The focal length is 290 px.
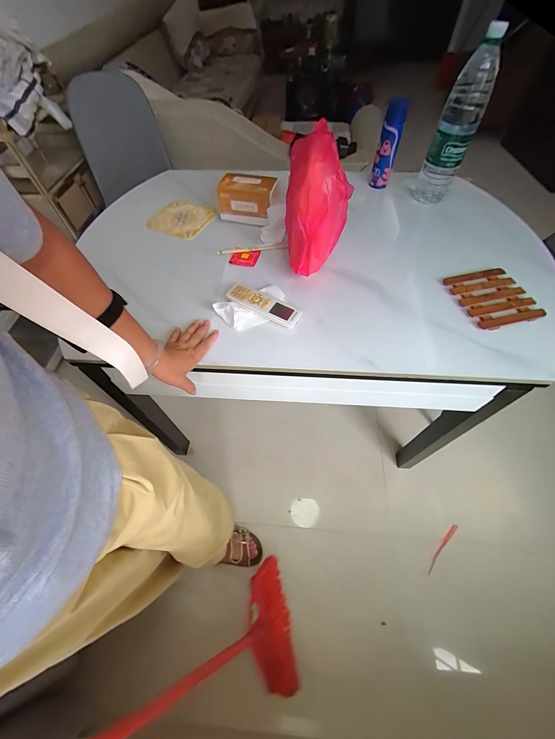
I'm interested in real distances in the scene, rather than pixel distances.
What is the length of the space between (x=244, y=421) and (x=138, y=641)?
80.0 centimetres

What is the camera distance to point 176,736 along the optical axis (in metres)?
0.791

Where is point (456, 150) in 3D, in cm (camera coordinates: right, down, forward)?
(44.6, -54.5, 71.6)

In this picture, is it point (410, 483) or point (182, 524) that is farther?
point (410, 483)

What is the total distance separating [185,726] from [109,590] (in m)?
0.735

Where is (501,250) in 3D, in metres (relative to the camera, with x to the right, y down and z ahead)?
(0.656, -0.349, 0.841)

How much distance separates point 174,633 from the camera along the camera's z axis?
89.8 centimetres

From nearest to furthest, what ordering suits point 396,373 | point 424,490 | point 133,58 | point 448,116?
1. point 396,373
2. point 448,116
3. point 424,490
4. point 133,58

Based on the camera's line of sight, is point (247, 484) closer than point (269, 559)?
No

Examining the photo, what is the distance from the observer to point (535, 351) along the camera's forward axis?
1.787 feet

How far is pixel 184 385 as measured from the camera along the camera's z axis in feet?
1.691

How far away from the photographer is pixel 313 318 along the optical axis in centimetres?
59.4

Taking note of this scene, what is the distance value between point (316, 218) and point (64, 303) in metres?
0.465

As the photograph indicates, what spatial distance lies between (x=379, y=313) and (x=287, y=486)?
37.11 inches

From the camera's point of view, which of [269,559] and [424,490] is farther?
[424,490]

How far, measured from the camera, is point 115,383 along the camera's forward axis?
0.677 m

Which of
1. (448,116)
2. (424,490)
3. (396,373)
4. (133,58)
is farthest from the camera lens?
(133,58)

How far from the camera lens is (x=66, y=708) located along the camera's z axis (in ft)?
2.668

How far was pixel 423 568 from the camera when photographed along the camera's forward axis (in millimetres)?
1029

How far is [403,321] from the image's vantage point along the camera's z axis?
0.579 m

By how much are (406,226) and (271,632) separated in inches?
51.26

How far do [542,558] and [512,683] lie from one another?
1.221ft

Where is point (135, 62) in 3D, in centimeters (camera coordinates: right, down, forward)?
(-84.7, -183.3, 171.6)
